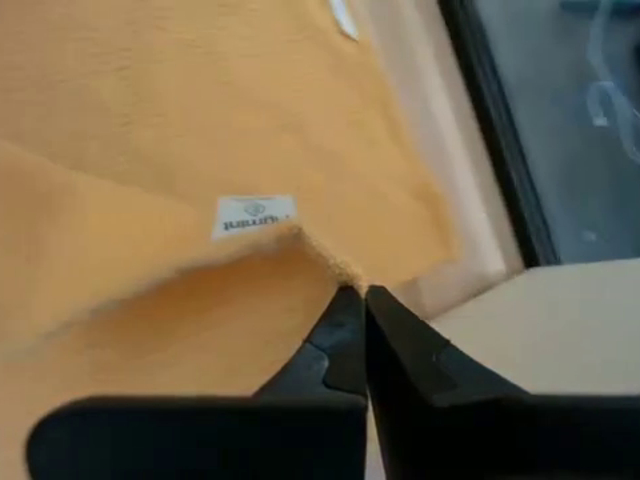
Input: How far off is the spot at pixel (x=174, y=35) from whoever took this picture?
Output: Estimated at 29.9 centimeters.
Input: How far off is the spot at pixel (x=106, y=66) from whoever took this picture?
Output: Estimated at 27.8 centimeters.
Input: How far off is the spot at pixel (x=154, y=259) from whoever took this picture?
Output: Estimated at 26.6 centimeters.
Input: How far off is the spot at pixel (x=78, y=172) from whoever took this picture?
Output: Estimated at 26.4 centimeters.
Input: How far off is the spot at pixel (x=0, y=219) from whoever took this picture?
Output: Estimated at 24.0 centimeters.
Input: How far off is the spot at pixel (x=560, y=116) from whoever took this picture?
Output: Estimated at 181.7 centimeters.
